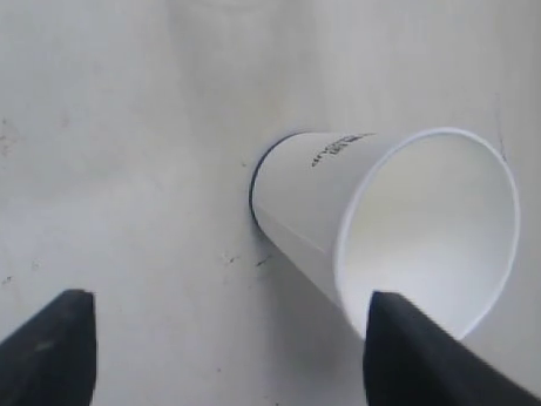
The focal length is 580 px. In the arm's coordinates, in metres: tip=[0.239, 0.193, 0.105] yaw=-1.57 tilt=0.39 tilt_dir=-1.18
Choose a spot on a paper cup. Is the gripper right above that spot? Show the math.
Paper cup: pixel (380, 231)
Spot straight below the gripper: (125, 197)
Offset right in the image: about 0.108 m
Offset up in the image: about -0.018 m
Image right, in the arm's axes = (cos(yaw), sin(yaw)) = (cos(-1.57), sin(-1.57)) = (0.001, -1.000)
Image up, in the arm's axes = (-sin(yaw), cos(yaw)) = (1.000, 0.001)
Move = offset right * image right + offset up * image up = 0.108 * (0.001, -1.000) + (-0.018) * (1.000, 0.001) = (-0.018, -0.108) m
Goal = tip + move = (0.239, 0.193) + (-0.018, -0.108) = (0.221, 0.085) m
Length of the move = sqrt((-0.018)^2 + (-0.108)^2) = 0.109 m
Lined up (within 0.02 m)? 0.109 >= 0.02, so no
